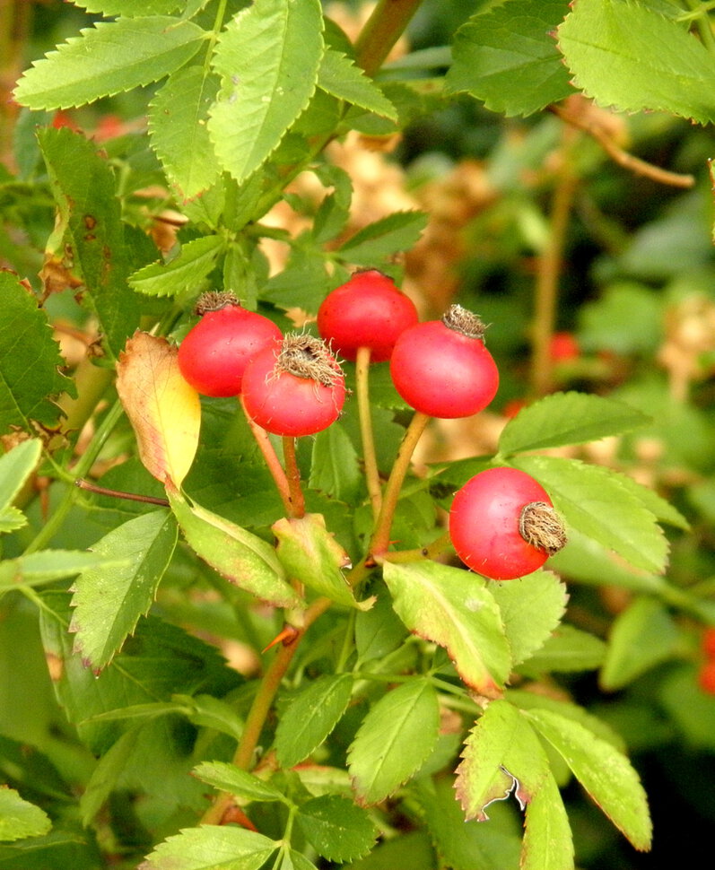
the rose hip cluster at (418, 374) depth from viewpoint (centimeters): 17.0
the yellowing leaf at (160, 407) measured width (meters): 0.009
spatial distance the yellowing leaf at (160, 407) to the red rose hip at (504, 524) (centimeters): 4.5
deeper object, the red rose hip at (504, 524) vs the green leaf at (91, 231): green leaf
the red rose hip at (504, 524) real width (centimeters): 1.3
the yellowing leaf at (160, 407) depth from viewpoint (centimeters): 17.4
